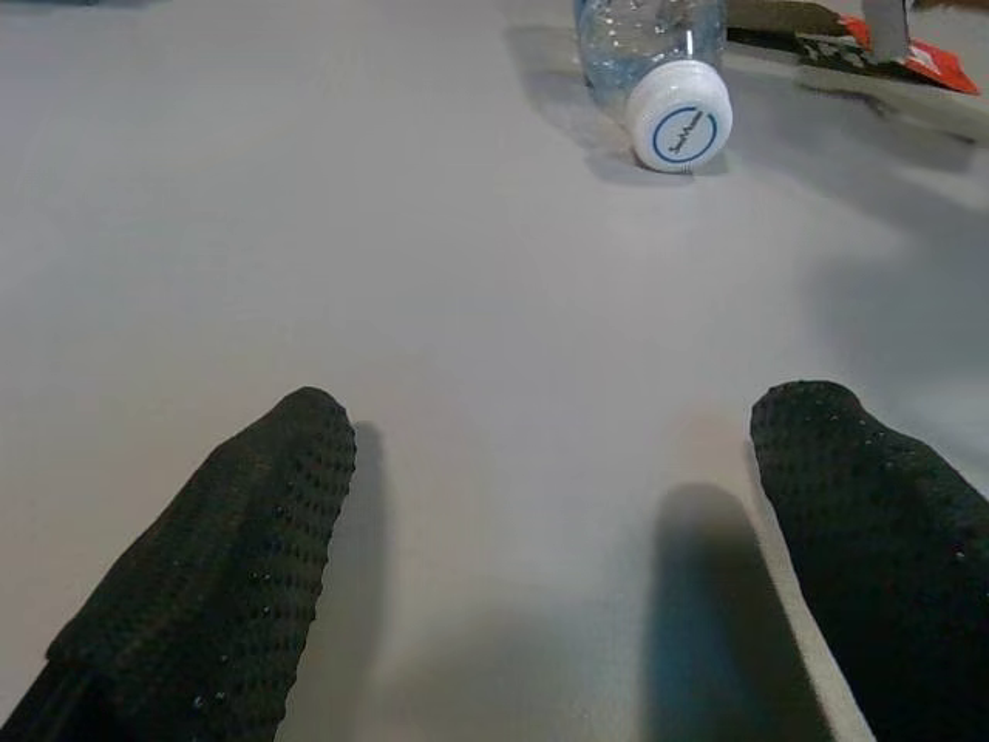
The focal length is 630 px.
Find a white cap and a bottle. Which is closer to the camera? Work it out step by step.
White cap: pixel (677, 108), depth ≈ 17.8 cm
Bottle: pixel (651, 53), depth ≈ 20.2 cm
Comparison: 17.8 < 20.2
Closer: white cap
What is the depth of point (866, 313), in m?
0.15
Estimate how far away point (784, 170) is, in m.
0.20
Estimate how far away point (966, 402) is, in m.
0.13
